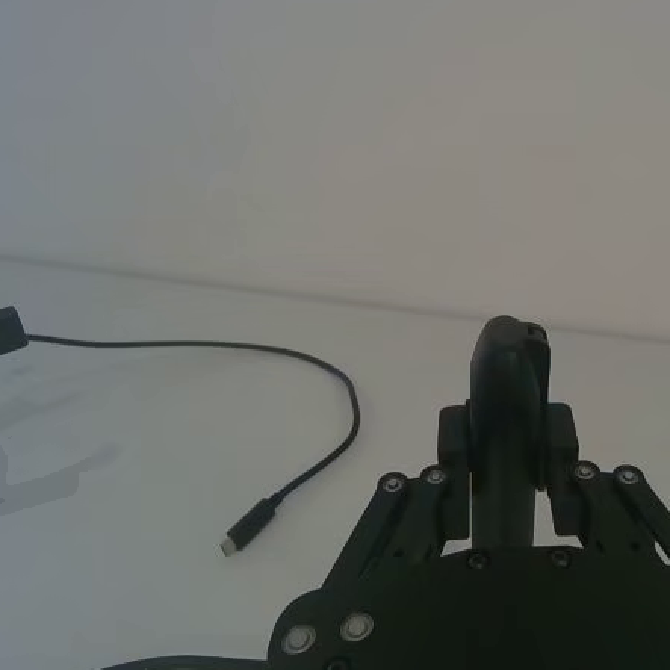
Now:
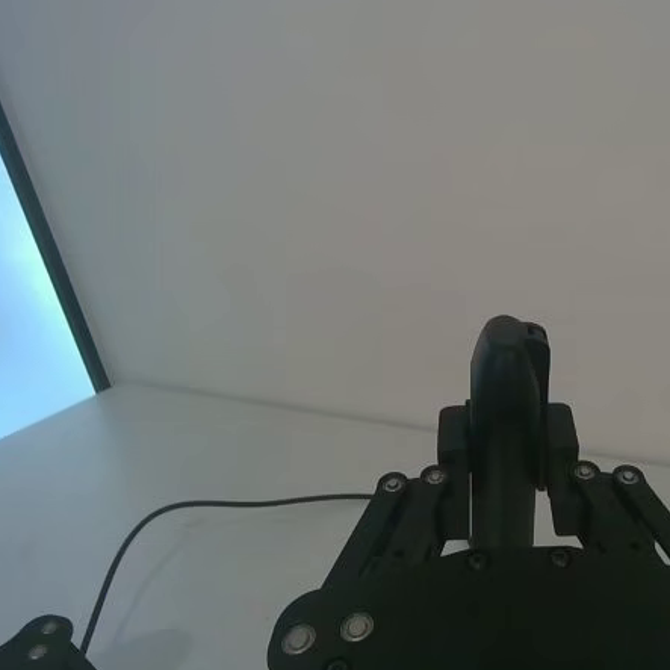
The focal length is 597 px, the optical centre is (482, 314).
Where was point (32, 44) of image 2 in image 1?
out of view
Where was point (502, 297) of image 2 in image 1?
[383, 147]
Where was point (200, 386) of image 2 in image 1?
[25, 247]
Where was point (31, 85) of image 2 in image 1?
out of view
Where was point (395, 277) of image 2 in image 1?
[268, 121]
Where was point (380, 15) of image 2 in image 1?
out of view
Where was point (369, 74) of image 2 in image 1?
out of view
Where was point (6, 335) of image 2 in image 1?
out of view
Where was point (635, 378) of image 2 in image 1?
[509, 237]
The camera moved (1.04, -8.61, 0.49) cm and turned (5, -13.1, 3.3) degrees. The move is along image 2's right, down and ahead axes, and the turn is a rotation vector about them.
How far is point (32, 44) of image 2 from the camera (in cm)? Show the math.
Same point in image 1: out of view, so can't triangulate
Depth ≈ 68.2 cm
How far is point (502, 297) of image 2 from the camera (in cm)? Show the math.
Same point in image 1: (383, 147)
Lens distortion: small
With the camera's turn undone = (383, 147) rotated by (-5, 13.1, -3.3) degrees = (513, 206)
Parallax in y = 206 − 297 = -91 px
Pixels from centre = 206 − 314 = -108 px
Depth = (focal length × move down − pixels from centre × move ahead) ÷ parallax = (597 × (-8.61) − (-108) × 0.49) ÷ (-91) = (-5140.17 − (-52.92)) ÷ (-91) = -5087.25 ÷ (-91) = 55.9 cm
